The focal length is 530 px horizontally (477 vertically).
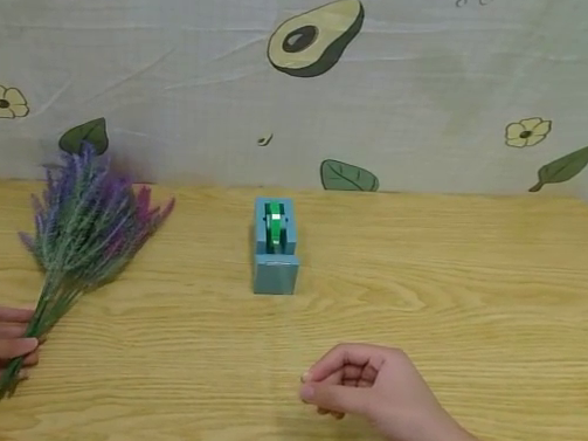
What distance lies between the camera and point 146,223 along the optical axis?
0.626m

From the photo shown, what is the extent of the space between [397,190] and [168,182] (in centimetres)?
31.6

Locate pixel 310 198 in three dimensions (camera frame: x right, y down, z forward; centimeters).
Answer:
(2.2, -3.3, 72.6)

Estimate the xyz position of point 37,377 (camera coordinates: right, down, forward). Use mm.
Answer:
(-234, 159, 480)

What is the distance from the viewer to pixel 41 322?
1.657 feet

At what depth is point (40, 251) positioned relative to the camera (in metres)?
0.548

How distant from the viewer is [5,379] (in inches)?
17.49

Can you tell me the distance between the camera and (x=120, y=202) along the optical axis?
2.040 ft

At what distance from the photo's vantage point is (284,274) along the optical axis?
50.8cm

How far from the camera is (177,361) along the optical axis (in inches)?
20.14

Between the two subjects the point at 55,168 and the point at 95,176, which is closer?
the point at 95,176

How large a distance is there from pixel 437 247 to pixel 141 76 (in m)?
0.419

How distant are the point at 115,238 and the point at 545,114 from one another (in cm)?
52.7

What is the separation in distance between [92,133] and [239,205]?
0.211 metres

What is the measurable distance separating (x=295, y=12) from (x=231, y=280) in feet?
1.042

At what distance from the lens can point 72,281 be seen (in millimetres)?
544

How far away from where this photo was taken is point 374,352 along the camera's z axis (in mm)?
410

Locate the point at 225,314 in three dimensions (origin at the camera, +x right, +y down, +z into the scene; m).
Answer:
(-0.071, 0.109, 0.560)

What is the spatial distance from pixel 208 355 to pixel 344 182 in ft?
1.083
